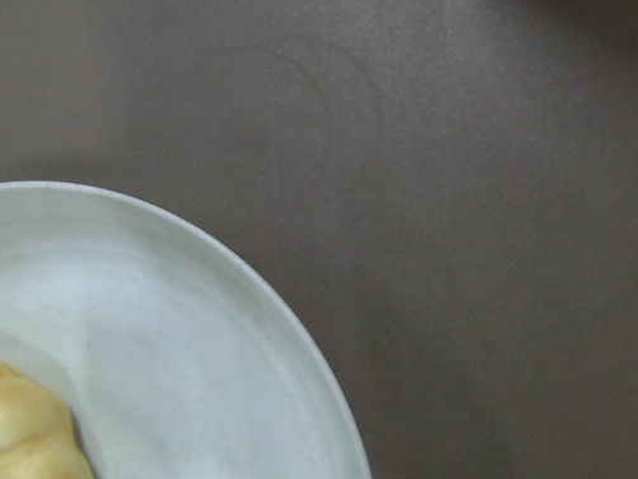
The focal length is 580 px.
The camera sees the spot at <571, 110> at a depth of 0.171m.
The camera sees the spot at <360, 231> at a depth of 0.178m.
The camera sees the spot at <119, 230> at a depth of 0.173m.
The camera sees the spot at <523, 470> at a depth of 0.167m.
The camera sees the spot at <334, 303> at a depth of 0.178m.
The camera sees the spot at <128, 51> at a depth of 0.193m.
